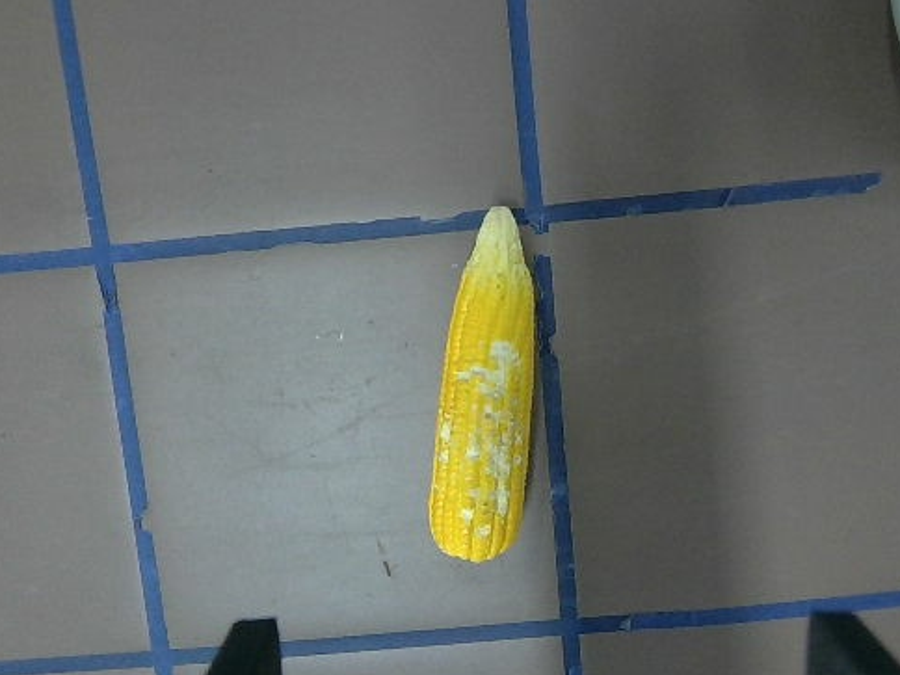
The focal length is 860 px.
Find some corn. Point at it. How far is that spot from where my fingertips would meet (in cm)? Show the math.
Where the fingertips would meet: at (536, 635), depth ~ 16.0 cm
Corn: at (484, 421), depth ~ 44.2 cm
Ahead = object depth - fingertip depth = 44.2 - 16.0 = 28.2 cm
Right of the fingertips ~ -0.6 cm
Down from the fingertips ~ -0.7 cm
Total distance = sqrt(ahead**2 + right**2 + down**2) = sqrt(28.2**2 + (-0.6)**2 + (-0.7)**2) = 28.2 cm
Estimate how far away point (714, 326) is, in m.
0.480
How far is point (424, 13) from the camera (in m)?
0.458
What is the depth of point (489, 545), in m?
0.451
